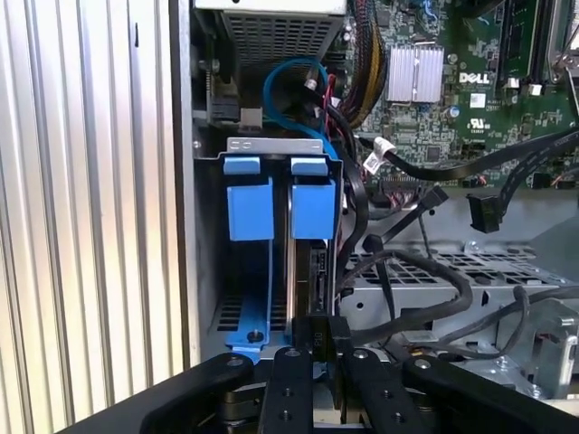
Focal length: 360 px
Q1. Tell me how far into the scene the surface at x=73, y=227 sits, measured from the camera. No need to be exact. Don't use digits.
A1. three hundred fifteen millimetres

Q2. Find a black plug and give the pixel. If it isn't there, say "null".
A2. x=321, y=328

